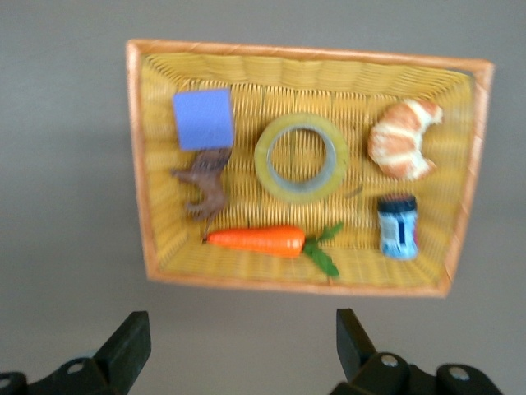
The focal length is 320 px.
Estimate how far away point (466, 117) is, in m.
0.36
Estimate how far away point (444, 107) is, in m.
0.38
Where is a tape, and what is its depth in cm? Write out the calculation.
Pixel: (313, 189)
Endpoints: (254, 157), (348, 157)
Span in pixels = 348 - 254 = 94 px
Real span ~ 11.1 cm
Distance = focal length * real span / span in pixels = 320 * 11.1 / 94 = 37.8 cm
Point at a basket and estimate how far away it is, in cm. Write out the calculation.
Pixel: (348, 86)
Endpoints: (134, 159), (476, 180)
Span in pixels = sqrt((476 - 134)**2 + (180 - 159)**2) = 343 px
Real span ~ 39.7 cm
Distance = focal length * real span / span in pixels = 320 * 39.7 / 343 = 37.0 cm
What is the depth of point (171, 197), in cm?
41.8
